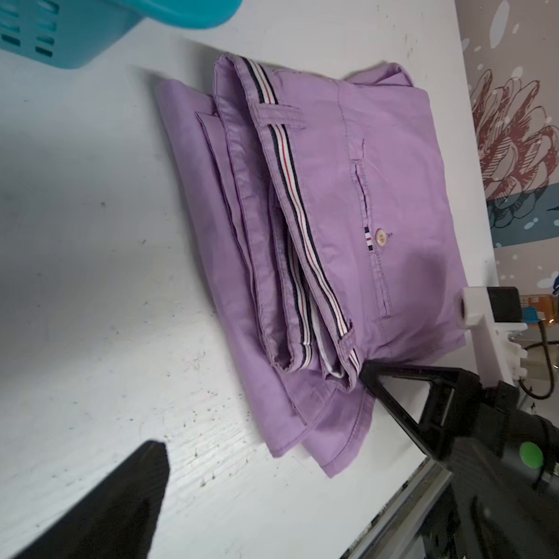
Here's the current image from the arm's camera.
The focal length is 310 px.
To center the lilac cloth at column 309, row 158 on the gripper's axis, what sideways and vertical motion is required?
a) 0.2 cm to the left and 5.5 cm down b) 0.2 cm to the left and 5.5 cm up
b
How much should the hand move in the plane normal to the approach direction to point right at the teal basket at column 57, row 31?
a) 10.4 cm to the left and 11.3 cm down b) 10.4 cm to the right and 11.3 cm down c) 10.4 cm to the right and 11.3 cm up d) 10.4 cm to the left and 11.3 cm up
d
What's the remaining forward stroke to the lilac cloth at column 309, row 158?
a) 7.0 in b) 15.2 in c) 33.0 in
a
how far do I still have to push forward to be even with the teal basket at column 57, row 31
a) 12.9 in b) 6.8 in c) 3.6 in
c
